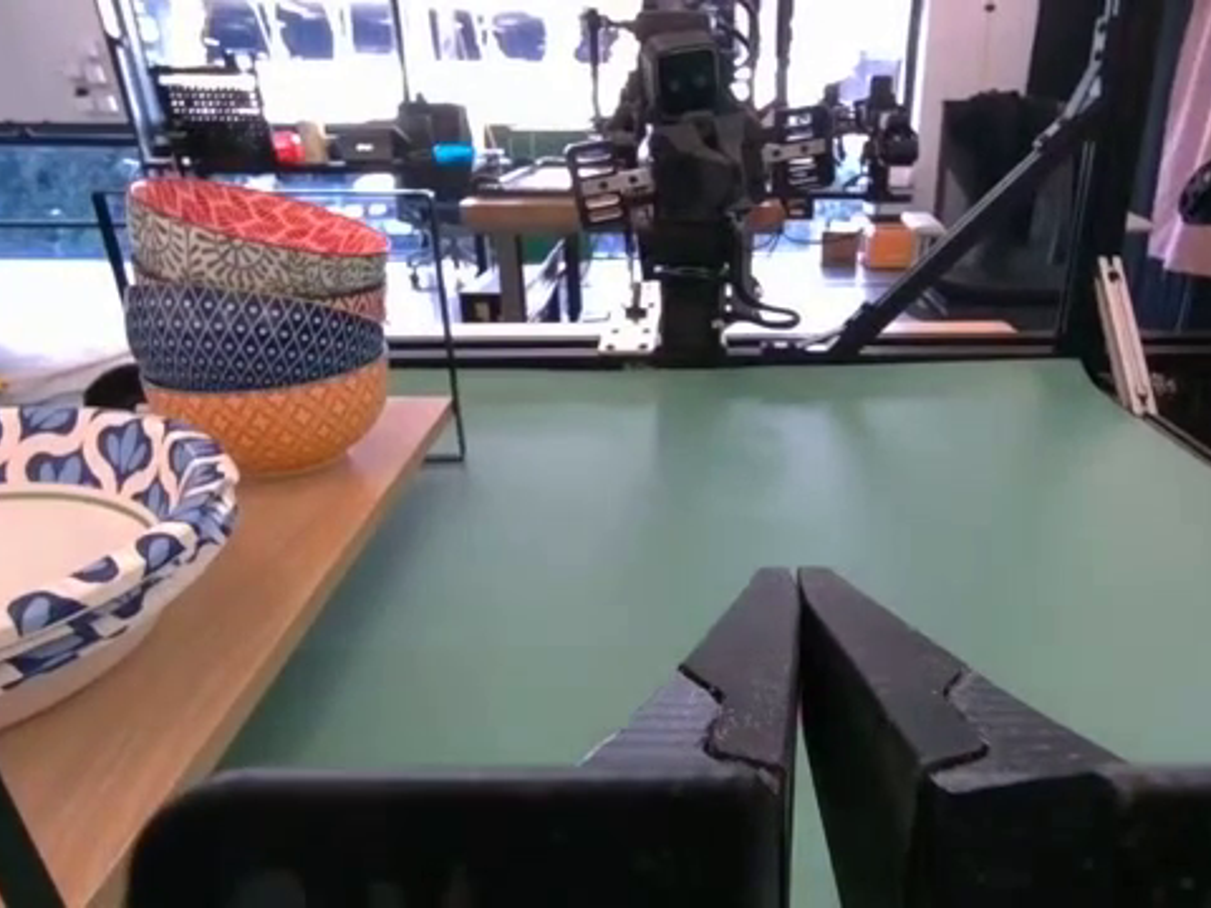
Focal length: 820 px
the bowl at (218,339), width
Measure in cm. 4.6
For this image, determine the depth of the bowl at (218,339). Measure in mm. 390
